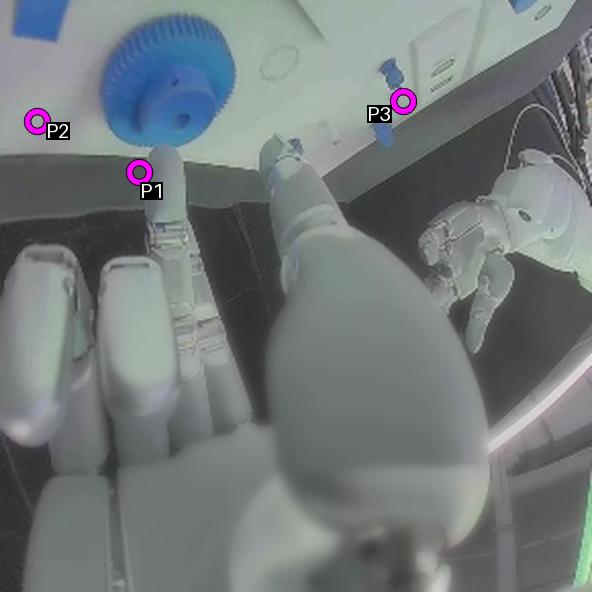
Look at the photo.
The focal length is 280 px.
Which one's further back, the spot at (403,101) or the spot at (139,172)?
the spot at (403,101)
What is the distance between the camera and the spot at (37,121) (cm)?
approx. 7.2 cm
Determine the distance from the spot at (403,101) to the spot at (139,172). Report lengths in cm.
approx. 23.7 cm
